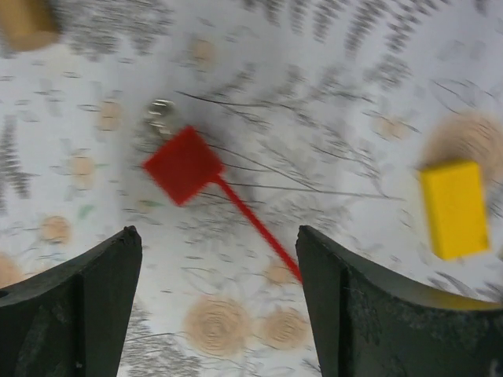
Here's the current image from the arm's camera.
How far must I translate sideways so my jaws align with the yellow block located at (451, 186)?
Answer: Right 12.1 centimetres
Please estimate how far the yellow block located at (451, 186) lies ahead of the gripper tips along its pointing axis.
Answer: Roughly 3.3 centimetres
